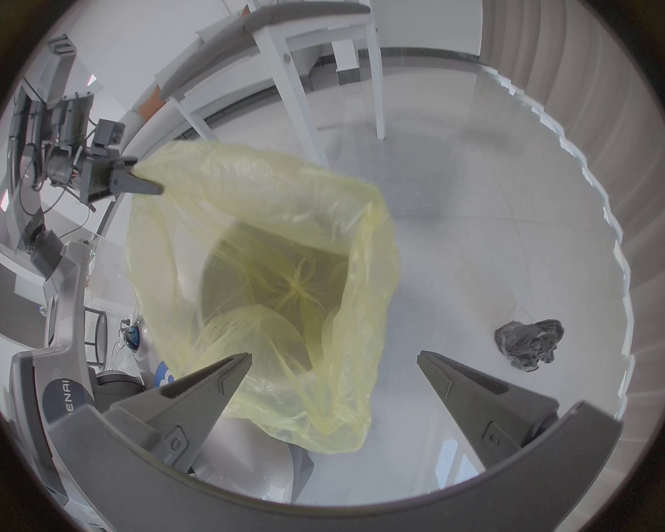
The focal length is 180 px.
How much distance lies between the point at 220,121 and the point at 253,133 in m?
0.775

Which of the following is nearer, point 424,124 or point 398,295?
point 398,295

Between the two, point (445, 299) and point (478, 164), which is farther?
point (478, 164)

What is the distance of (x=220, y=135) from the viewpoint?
960 mm

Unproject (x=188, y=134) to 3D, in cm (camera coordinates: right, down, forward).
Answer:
(-141.0, -129.2, 119.3)

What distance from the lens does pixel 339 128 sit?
62.0cm

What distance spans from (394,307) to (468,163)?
511 millimetres

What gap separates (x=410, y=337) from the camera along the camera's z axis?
340 millimetres

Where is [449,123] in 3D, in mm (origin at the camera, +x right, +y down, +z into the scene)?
(463, -568, 507)

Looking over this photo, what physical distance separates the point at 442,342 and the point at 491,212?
14.27 inches

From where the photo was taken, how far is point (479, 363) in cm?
28.0

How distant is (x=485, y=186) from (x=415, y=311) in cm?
42.4

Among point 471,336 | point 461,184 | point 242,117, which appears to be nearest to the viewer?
point 471,336

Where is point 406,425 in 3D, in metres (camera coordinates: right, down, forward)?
(0.157, 0.336, 0.284)

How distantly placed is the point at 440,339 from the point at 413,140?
24.28 inches

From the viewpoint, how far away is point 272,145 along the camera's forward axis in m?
0.693

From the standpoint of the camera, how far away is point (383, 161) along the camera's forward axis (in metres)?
0.504

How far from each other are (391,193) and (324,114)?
1.974ft

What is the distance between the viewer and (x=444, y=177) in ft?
1.425

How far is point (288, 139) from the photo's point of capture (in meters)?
0.679

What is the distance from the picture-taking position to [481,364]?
0.913 ft

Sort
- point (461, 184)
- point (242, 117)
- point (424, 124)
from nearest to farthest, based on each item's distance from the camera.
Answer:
point (461, 184) → point (424, 124) → point (242, 117)

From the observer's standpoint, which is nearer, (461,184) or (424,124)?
(461,184)
